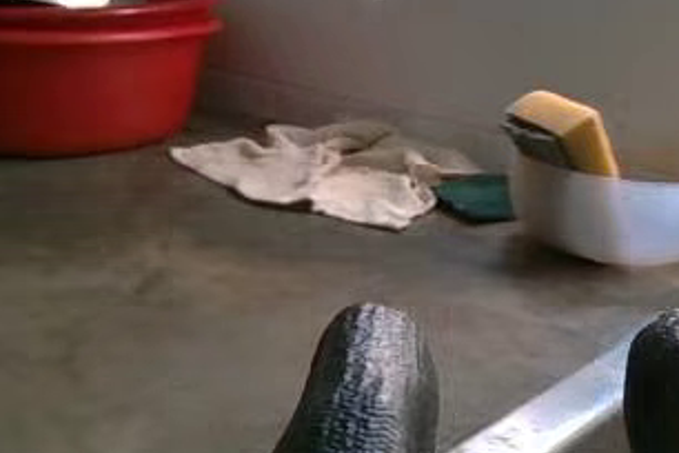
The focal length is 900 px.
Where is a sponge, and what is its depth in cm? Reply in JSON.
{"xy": [553, 127], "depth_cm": 47.3}
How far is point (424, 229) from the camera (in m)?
0.55
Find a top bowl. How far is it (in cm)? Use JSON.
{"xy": [593, 216], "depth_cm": 48.0}
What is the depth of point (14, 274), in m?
0.44
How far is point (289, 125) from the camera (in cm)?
78.7
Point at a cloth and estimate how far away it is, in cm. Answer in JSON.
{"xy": [360, 172], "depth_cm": 64.3}
